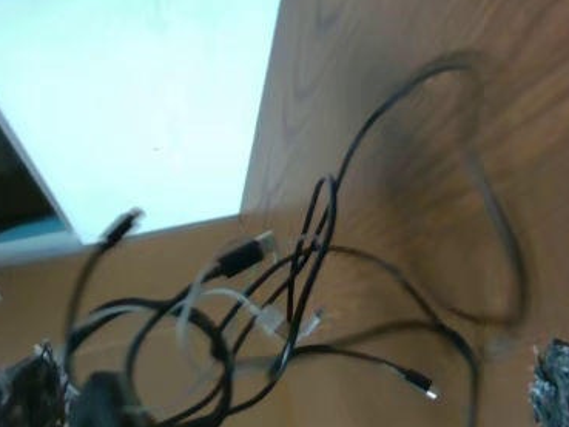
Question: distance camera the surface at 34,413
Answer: 0.085 meters.

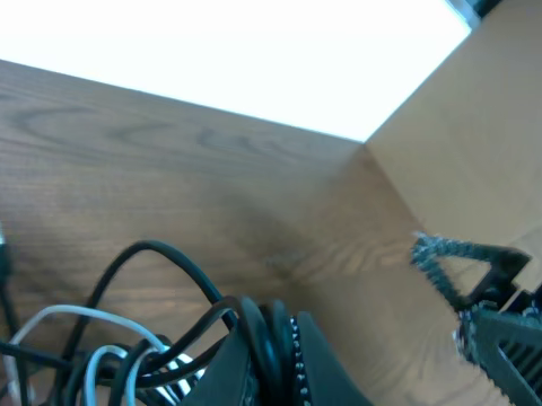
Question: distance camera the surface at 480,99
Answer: 0.778 meters.

